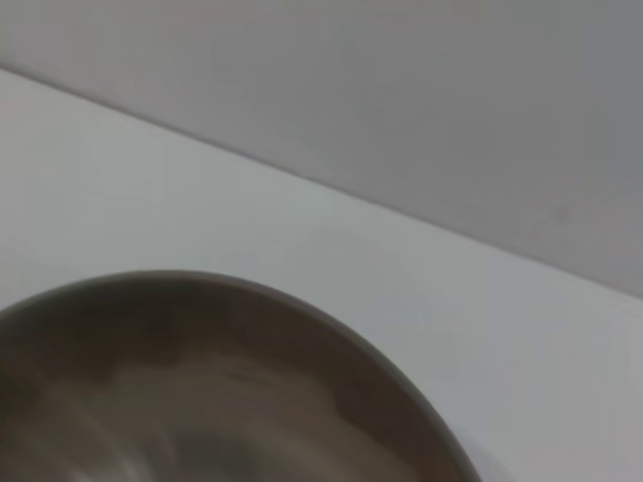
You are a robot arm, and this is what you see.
**Question:** Where in the image do you see a white table, and how far from the camera (in cm)?
**Answer:** <153, 198>, 44.0 centimeters

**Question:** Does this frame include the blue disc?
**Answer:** No

**Question:** distance between the spot at pixel <590, 207> and the spot at pixel <561, 400>? Reply in plain English.
**Answer:** The vector from the spot at pixel <590, 207> to the spot at pixel <561, 400> has a length of 9.5 centimeters.

**Question:** Estimate how far from the lens the grey wall at <395, 54> is. Reply in plain English.
**Answer:** Measured from the camera, the grey wall at <395, 54> is 35.5 centimeters away.

